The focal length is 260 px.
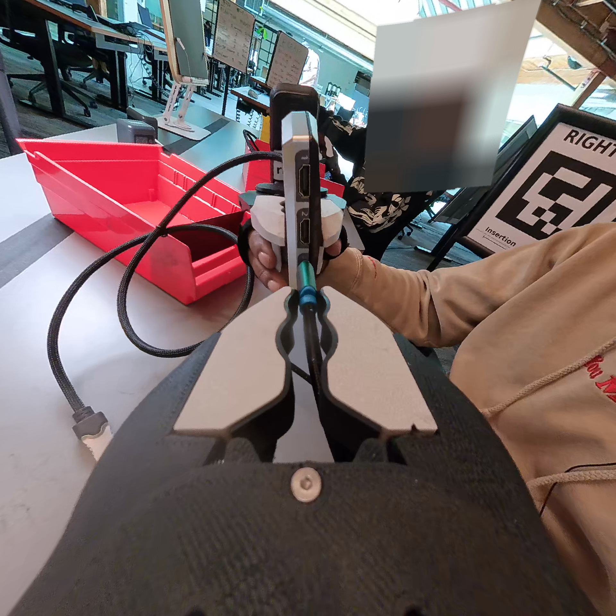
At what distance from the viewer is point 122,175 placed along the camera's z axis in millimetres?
455

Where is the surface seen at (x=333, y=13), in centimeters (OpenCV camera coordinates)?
(45.4, -523.5, 459.7)

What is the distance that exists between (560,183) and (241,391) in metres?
0.777

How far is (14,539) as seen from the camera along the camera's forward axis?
0.170 meters

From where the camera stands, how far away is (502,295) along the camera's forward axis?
0.371m

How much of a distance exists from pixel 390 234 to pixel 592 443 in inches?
37.24

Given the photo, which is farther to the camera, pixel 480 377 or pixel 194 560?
pixel 480 377

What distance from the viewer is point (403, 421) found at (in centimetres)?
6.5

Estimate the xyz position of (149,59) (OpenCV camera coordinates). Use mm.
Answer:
(-2022, -3176, 3307)

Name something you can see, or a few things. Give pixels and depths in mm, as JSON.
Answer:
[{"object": "teal metal plug", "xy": [305, 278], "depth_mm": 141}, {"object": "grey table", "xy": [66, 350], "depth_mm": 266}, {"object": "slim grey metal HDMI switch", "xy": [302, 200], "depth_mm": 132}]

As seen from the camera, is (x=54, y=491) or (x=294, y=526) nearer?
(x=294, y=526)

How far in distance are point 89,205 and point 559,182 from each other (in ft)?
2.781

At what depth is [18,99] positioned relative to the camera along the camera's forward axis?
228.8 cm

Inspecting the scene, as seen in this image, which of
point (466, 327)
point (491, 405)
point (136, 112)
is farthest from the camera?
point (136, 112)

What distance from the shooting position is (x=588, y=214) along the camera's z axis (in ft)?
1.731

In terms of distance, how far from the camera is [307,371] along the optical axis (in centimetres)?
35.8

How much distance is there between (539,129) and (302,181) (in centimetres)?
71.6

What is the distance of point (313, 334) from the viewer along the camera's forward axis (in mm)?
119
